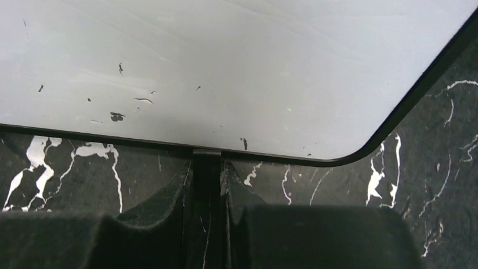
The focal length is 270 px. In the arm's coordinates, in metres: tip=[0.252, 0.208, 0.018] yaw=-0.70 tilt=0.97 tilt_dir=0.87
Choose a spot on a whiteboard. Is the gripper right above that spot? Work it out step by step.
Whiteboard: at (265, 70)
Going straight down, the gripper lands at: (207, 167)
Gap right in the picture ≈ 0.023 m
Gap up in the picture ≈ 0.032 m
Picture right, in the arm's axes = (cos(yaw), sin(yaw)) = (cos(-0.70), sin(-0.70)) = (0.765, -0.644)
Picture up, in the arm's axes = (-sin(yaw), cos(yaw)) = (0.644, 0.765)
Move = gap right × picture right + gap up × picture up = 0.023 × (0.765, -0.644) + 0.032 × (0.644, 0.765) = (0.038, 0.010) m
New position = tip + move = (0.252, 0.208) + (0.038, 0.010) = (0.290, 0.218) m
Distance to move = √(0.038² + 0.010²) = 0.039 m
Lined up (within 0.02 m)? 0.039 ≥ 0.02, so no
